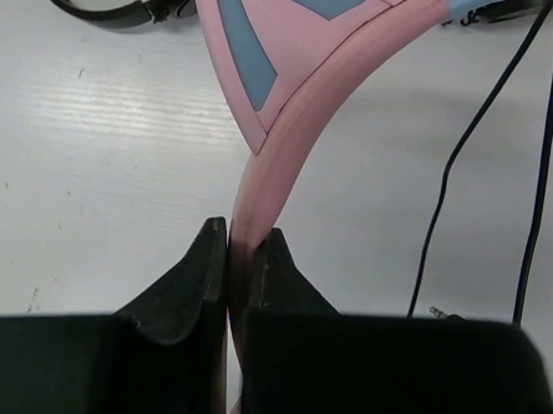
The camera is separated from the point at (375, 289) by 16.2 in.
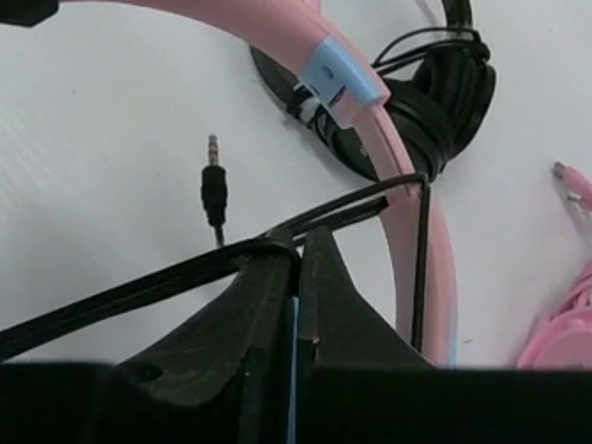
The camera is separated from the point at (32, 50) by 14.3 in.
